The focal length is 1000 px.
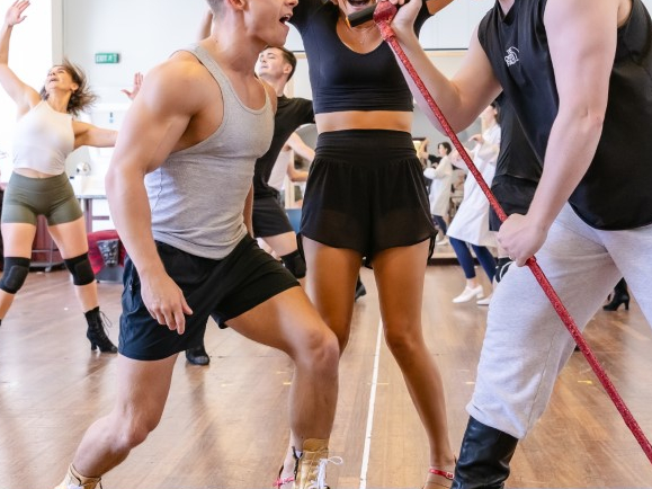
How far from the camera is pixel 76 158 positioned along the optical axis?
1599cm

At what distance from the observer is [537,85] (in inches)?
80.7

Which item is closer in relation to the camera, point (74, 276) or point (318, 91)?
point (318, 91)

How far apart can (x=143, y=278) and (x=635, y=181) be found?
1.04 m

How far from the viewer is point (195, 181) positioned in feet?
7.49

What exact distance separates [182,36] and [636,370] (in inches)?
526

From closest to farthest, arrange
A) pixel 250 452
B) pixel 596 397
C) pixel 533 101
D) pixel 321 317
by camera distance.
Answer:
1. pixel 533 101
2. pixel 321 317
3. pixel 250 452
4. pixel 596 397

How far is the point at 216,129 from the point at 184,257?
30cm

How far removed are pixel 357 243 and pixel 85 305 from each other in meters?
3.24

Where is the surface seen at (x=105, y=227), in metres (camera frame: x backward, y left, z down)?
(-13.72, 2.94, -0.24)

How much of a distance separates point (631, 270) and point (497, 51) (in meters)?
0.55

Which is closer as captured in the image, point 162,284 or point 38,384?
point 162,284

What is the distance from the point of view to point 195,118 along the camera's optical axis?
7.32 ft

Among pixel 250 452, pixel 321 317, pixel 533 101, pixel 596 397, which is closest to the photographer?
pixel 533 101

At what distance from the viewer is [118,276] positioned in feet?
33.2

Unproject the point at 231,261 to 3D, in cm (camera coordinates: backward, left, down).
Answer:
(-232, 21, 4)

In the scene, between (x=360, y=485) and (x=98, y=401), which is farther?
(x=98, y=401)

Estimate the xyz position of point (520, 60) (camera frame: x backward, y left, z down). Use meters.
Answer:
(-2.05, -0.41, -0.38)

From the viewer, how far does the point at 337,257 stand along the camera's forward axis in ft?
8.36

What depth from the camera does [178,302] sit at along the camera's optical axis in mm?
2146

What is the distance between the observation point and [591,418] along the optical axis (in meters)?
3.59

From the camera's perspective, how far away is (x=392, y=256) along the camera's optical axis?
257 cm

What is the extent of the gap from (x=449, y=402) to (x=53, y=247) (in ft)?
29.1
